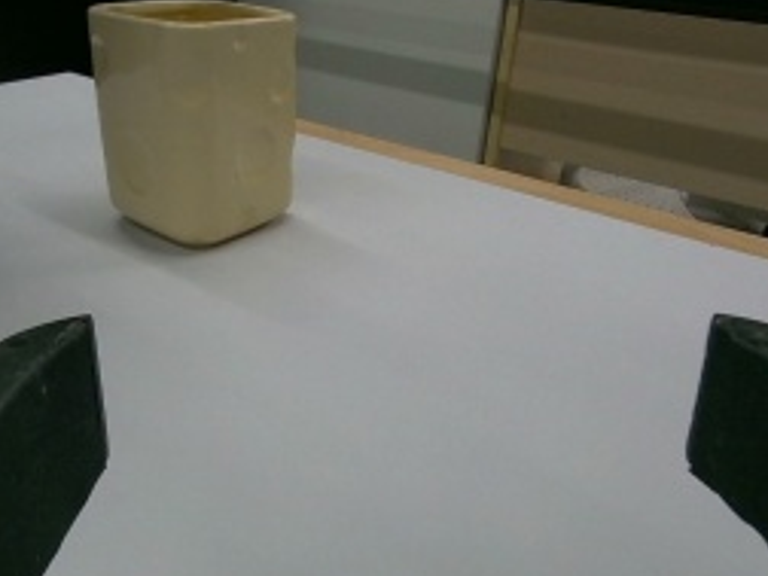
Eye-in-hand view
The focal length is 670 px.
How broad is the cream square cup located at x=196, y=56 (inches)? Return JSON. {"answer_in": 3.8}
